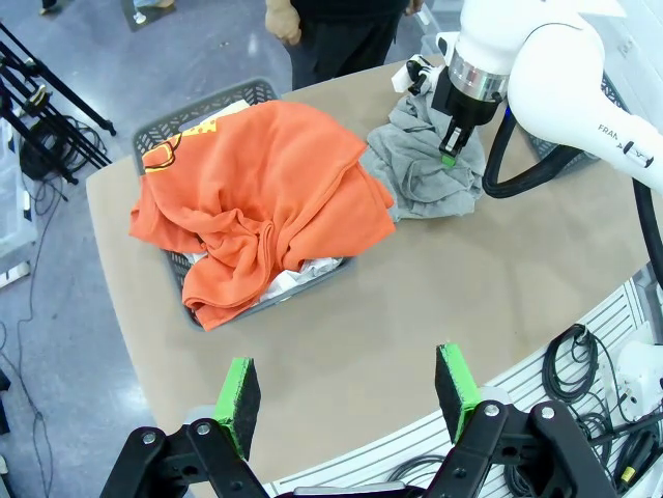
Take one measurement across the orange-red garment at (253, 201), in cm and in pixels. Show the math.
True size ≈ 19.3 cm
Edges: (213, 122), (288, 269)
Apparent size = sqrt((288 - 213)^2 + (269 - 122)^2) = 165 px
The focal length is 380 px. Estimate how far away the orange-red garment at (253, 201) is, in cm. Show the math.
Distance = focal length * true size / apparent size = 380 * 19.3 / 165 = 44.4 cm
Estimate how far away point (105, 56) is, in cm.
160.7
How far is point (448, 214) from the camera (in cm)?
56.7
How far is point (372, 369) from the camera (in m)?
0.549
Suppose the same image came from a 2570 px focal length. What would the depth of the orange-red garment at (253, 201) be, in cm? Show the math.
Distance = focal length * true size / apparent size = 2570 * 19.3 / 165 = 300.6 cm
